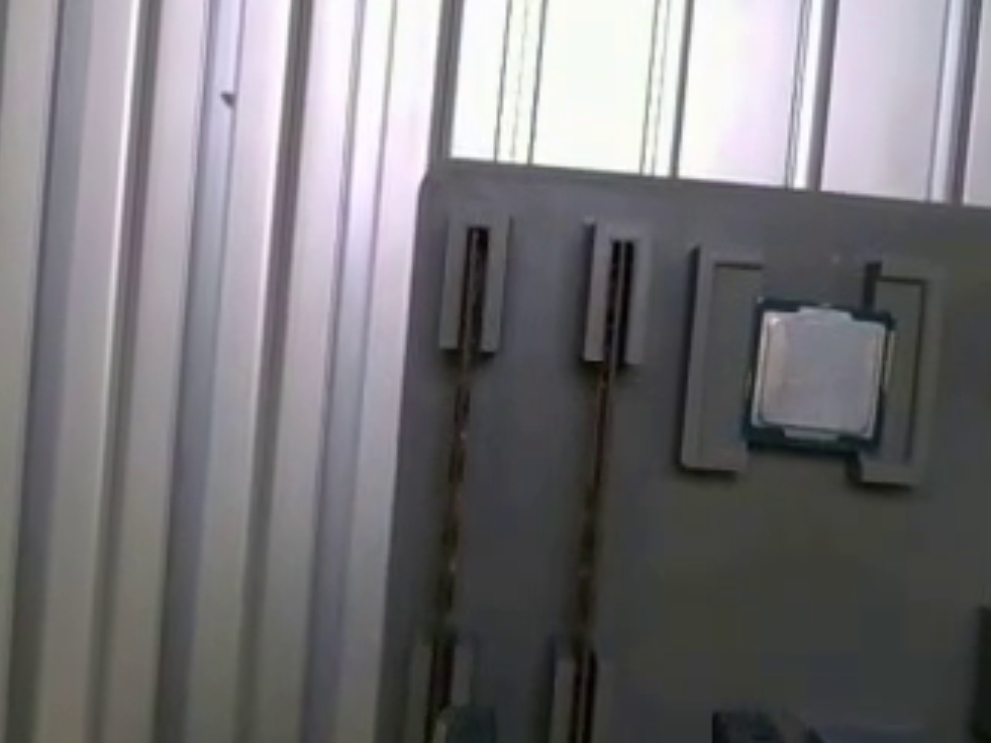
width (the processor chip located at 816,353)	35 mm
